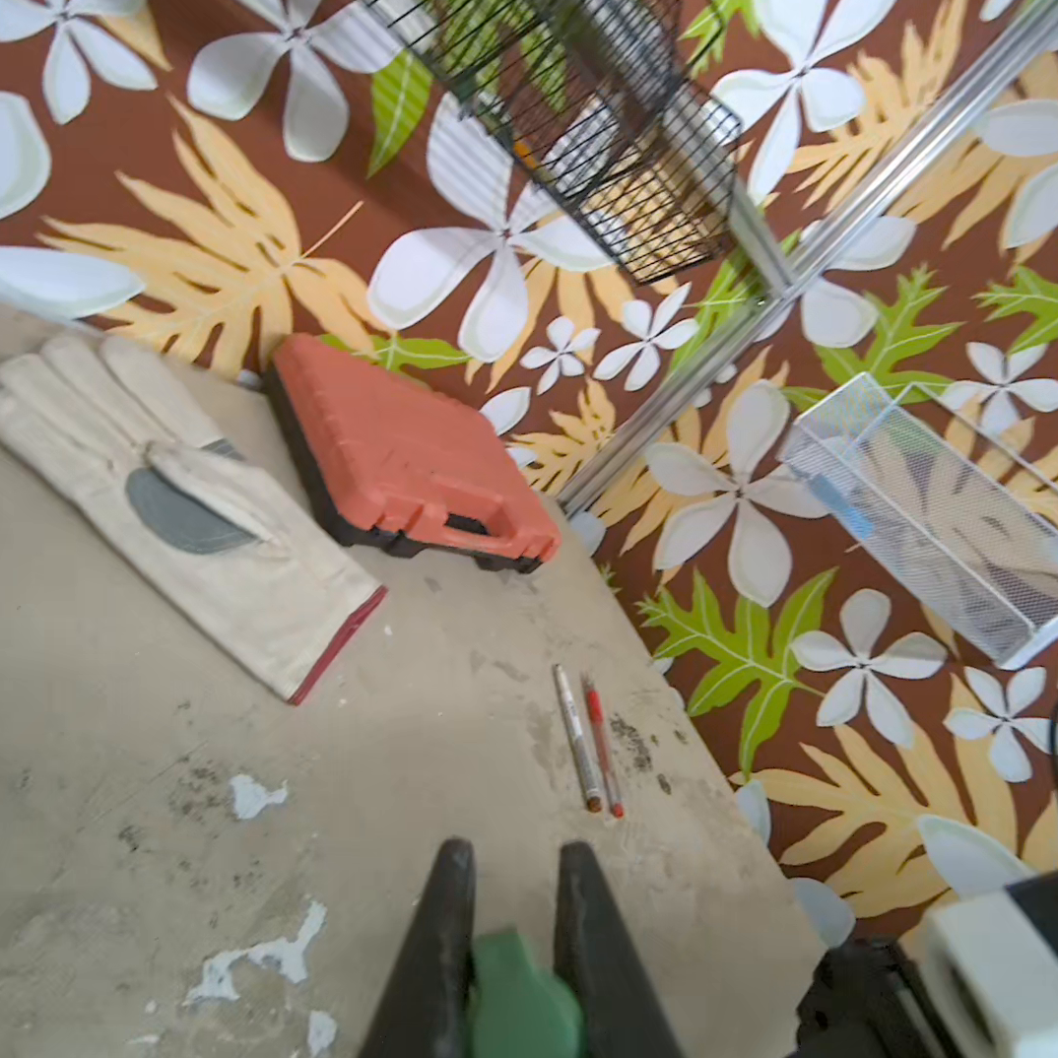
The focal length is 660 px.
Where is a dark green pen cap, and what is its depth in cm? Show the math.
Pixel: (522, 1030)
Edge pixels: (468, 1017), (582, 1017)
Apparent size = 582 − 468 = 114 px
Real size ≈ 1.1 cm
Depth = focal length × real size ÷ apparent size = 660 × 1.1 ÷ 114 = 6.4 cm
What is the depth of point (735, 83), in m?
0.598
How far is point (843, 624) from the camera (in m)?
0.727
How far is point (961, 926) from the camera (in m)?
0.160
